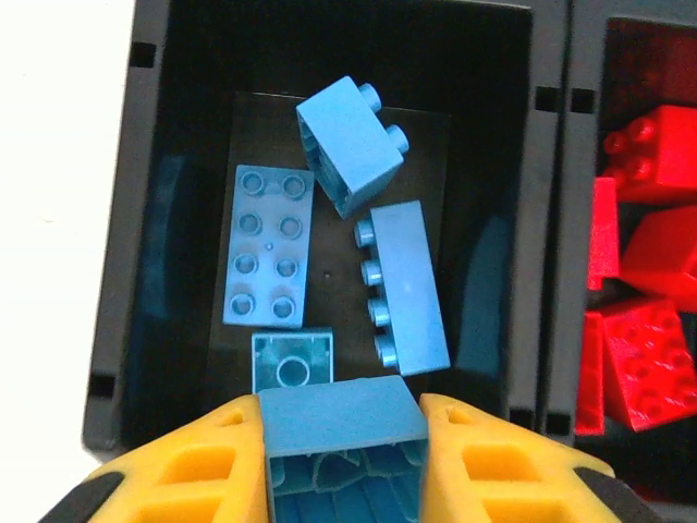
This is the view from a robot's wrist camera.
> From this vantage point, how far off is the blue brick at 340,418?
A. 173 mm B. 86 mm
B
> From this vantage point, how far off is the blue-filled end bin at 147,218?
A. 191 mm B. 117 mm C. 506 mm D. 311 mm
B
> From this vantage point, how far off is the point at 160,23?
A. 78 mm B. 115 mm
B
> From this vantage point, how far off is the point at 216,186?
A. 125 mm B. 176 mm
B
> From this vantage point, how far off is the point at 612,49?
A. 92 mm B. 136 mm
B
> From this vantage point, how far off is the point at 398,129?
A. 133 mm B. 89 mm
A
